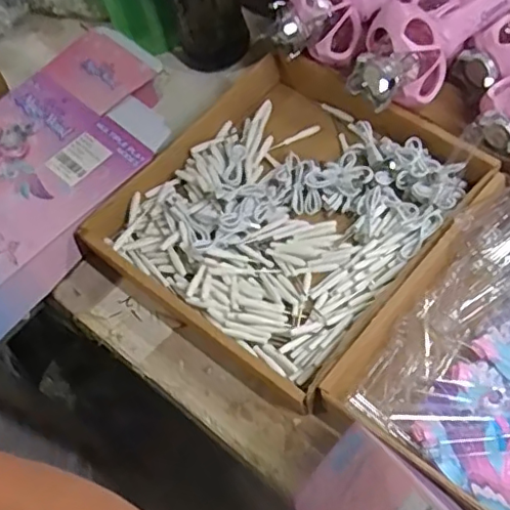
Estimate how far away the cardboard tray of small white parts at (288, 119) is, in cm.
70.7
